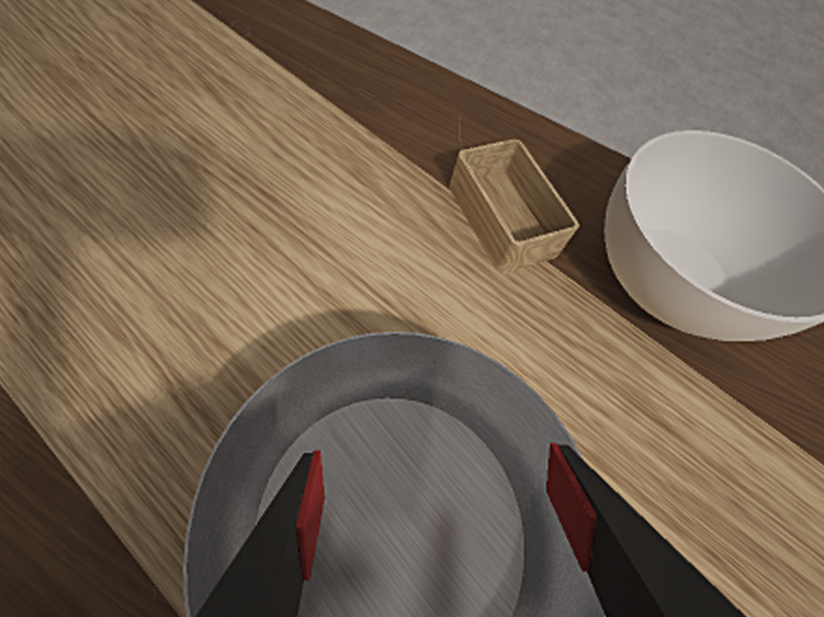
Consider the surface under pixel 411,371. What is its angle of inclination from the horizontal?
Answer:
65°
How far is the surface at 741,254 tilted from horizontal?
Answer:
49°
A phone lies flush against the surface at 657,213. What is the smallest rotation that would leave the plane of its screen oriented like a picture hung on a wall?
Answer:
43°
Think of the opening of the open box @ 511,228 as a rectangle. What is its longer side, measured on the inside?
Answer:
0.065 m
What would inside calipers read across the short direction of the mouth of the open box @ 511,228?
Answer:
0.038 m
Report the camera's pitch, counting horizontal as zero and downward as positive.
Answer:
61°
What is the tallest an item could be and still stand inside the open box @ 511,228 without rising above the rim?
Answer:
0.025 m
